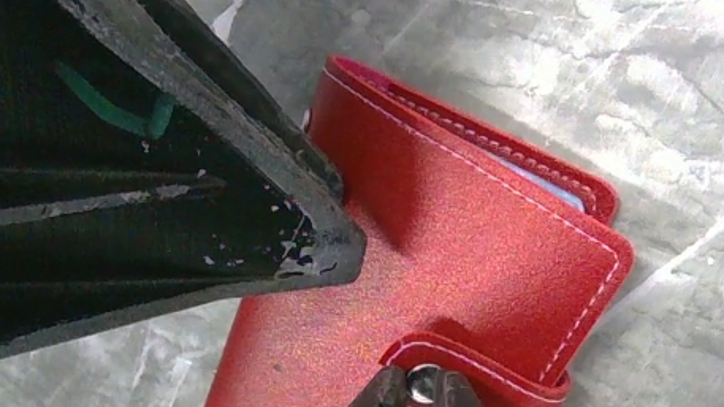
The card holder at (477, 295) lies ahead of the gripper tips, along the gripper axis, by 0.013 m.
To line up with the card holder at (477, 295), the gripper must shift right.
